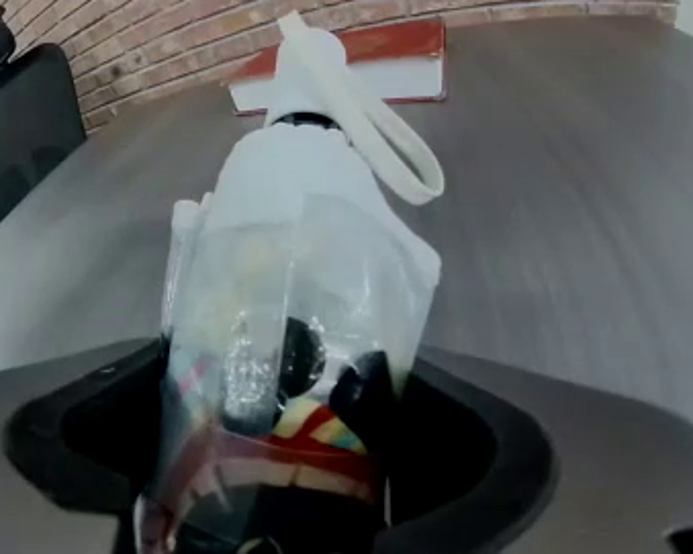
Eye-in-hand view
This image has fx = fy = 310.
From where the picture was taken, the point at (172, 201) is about 0.269 m away.
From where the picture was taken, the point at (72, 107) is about 0.495 m away.
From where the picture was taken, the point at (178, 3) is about 0.455 m away.
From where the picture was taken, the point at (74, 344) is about 0.182 m away.
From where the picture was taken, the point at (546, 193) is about 0.196 m away.
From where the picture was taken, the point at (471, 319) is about 0.163 m away.
